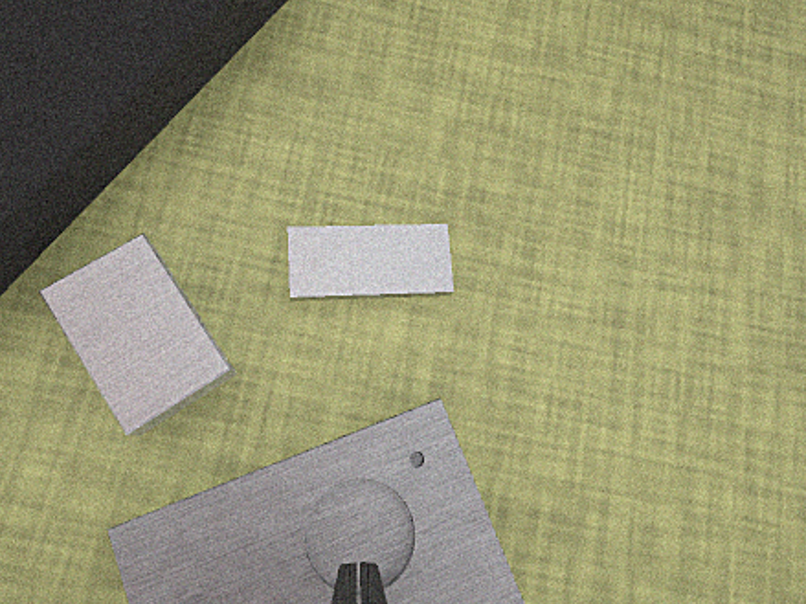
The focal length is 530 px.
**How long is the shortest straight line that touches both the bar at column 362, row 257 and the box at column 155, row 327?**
3.2 centimeters

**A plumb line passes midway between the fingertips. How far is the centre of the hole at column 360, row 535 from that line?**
0.4 centimeters

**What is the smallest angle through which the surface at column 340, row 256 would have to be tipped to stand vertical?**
90°

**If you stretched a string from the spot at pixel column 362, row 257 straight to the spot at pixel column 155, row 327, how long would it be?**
8.1 centimeters

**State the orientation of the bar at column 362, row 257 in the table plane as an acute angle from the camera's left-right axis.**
4°

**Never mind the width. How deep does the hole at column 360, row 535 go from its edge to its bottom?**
0.4 centimeters

